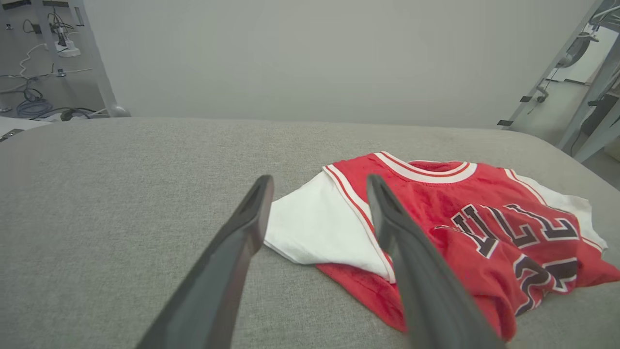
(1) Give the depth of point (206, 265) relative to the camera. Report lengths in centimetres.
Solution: Point (206, 265) sits about 6.4 cm away.
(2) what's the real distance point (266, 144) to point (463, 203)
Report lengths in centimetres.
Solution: Somewhere around 25.2 cm.
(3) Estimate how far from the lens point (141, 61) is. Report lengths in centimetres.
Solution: Point (141, 61) sits about 50.4 cm away.
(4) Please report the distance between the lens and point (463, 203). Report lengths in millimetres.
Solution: It's about 249 mm away.
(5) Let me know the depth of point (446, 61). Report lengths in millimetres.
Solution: 606 mm or so.
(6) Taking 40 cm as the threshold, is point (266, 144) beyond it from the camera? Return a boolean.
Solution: False
